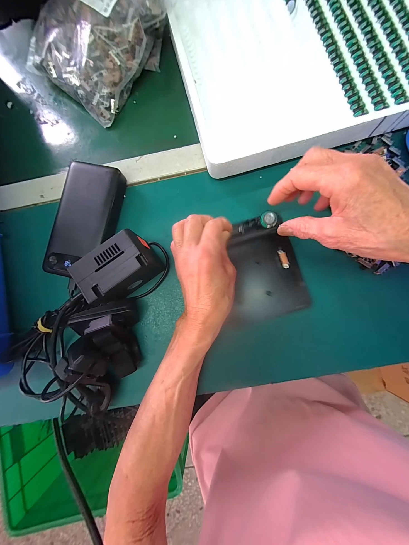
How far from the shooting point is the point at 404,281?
0.763 feet

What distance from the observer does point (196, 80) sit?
10.62 inches

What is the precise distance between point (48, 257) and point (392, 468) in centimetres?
44.4

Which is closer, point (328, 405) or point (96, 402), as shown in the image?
point (96, 402)

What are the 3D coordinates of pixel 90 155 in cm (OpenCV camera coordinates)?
(-17.4, -18.0, 28.6)

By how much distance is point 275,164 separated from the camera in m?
0.25

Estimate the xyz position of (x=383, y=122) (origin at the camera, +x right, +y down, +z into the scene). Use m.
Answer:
(0.219, -0.184, 0.227)

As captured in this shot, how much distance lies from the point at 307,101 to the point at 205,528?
522 millimetres

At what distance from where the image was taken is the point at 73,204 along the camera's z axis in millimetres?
246

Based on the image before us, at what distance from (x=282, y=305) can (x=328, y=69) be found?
0.32 m

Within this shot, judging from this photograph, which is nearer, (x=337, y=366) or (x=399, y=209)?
(x=399, y=209)

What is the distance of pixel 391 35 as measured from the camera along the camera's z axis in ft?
0.79

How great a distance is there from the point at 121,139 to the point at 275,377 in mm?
403

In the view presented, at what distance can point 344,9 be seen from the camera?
25.1 centimetres

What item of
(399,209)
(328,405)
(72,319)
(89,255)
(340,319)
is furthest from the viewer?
(328,405)

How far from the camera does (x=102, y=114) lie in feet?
0.91

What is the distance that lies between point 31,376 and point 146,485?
0.601 feet

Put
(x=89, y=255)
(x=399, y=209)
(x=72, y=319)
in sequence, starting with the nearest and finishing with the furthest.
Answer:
(x=399, y=209) < (x=89, y=255) < (x=72, y=319)

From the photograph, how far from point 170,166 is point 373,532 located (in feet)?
1.31

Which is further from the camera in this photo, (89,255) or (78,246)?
(78,246)

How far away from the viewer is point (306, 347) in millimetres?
236

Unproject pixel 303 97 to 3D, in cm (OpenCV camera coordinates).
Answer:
(13.3, -23.6, 25.0)

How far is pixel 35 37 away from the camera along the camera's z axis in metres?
0.27
